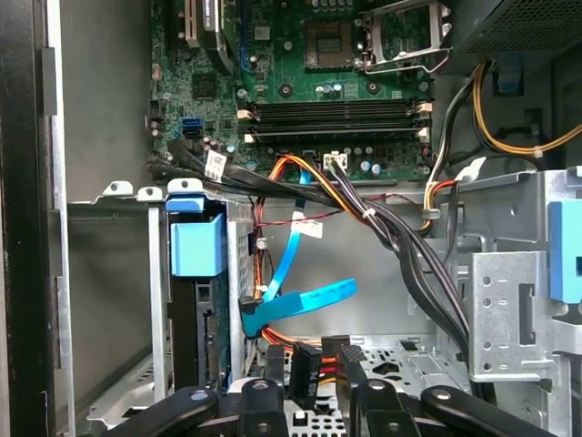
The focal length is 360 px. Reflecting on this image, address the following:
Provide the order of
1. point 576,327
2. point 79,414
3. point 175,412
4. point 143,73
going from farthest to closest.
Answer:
point 143,73
point 79,414
point 576,327
point 175,412

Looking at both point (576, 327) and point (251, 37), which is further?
point (251, 37)

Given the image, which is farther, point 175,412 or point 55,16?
point 55,16

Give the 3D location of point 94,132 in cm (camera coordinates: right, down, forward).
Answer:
(-12.6, -5.9, 23.2)

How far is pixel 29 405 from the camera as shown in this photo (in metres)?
0.165

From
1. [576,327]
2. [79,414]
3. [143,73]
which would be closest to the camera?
[576,327]

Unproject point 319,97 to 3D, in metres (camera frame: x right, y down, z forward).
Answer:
(0.027, -0.108, 0.312)

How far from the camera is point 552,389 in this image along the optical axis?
0.167 metres

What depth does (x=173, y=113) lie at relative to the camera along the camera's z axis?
31.8cm

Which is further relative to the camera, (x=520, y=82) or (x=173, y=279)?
(x=520, y=82)

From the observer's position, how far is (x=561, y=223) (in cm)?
15.6

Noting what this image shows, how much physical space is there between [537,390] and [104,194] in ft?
0.766

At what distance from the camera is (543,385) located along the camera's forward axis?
171 mm

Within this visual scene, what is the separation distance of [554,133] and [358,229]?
0.614 ft

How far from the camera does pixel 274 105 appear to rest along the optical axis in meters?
0.307

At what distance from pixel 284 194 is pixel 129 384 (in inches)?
6.21

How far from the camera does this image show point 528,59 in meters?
0.291

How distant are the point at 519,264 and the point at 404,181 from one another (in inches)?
6.41

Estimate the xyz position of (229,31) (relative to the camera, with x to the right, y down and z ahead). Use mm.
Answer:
(-43, -140, 262)

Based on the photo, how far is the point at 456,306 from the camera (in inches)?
8.18

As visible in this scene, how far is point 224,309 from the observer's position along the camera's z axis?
0.195 meters

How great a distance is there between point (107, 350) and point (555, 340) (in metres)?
0.257

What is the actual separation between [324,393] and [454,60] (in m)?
0.273
